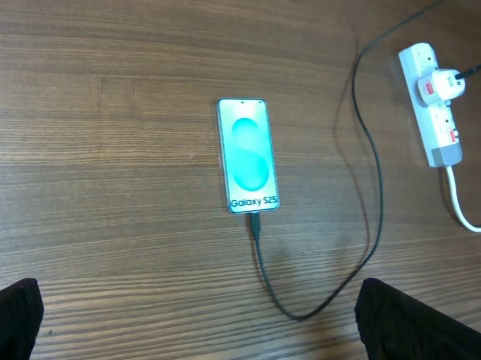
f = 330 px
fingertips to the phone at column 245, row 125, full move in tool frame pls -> 2.2 in right, then 1.9 in down, then 13.2 in forward
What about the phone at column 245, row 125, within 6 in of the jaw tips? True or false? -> False
